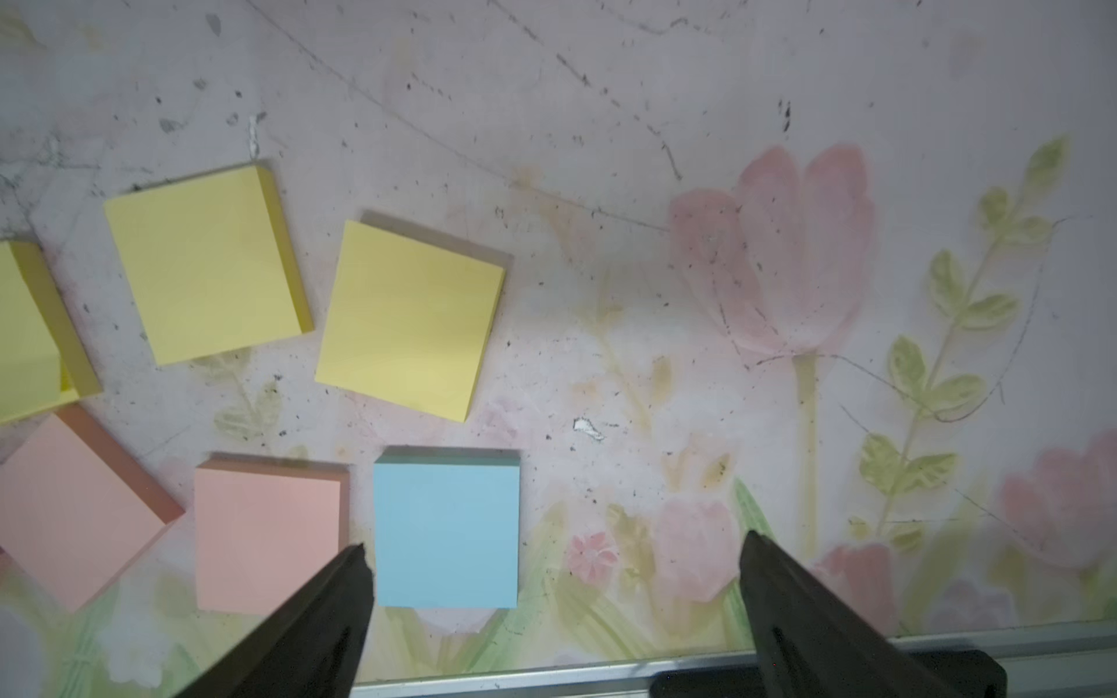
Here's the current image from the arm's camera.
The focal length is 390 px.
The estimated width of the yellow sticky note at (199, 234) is 0.080 m.
